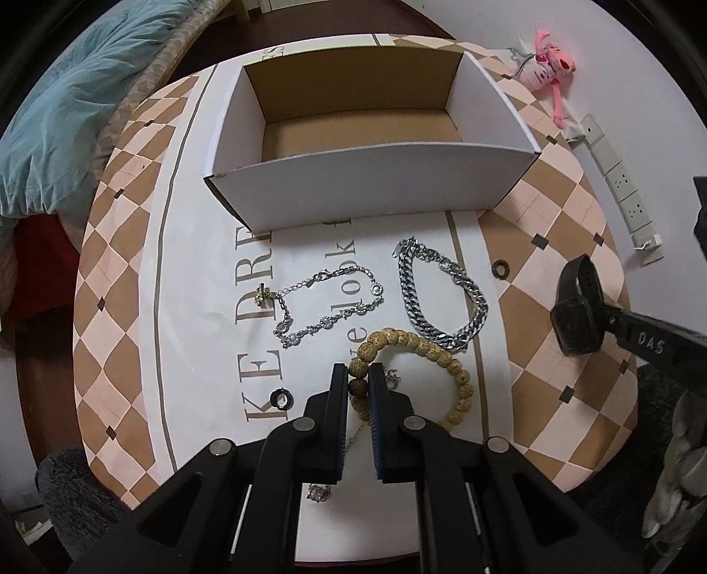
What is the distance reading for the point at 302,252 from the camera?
17.4 cm

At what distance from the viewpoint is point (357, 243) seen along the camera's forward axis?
0.17 metres

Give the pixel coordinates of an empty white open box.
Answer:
(371, 146)

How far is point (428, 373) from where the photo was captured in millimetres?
158

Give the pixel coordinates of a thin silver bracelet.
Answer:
(327, 304)

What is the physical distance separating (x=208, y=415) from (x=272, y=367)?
0.200 ft

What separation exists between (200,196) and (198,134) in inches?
3.53

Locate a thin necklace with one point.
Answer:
(317,490)

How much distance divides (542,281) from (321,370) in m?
0.17

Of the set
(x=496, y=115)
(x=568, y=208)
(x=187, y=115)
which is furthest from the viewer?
(x=187, y=115)

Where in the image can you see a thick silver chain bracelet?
(442, 300)

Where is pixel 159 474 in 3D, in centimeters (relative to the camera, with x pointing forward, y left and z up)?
(14.1, 15.8, -14.1)

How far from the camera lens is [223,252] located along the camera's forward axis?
0.578 feet

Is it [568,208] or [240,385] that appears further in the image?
[568,208]

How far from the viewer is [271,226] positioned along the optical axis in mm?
171

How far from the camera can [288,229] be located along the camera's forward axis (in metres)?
0.18

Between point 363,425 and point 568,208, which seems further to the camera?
point 568,208

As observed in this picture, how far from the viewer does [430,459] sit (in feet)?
0.19

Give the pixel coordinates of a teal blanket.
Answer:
(66, 115)

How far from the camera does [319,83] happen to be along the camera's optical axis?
0.17m

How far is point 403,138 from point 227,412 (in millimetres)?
242

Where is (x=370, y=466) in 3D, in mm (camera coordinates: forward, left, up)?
(147, -10, -104)

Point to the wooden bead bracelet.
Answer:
[442, 353]
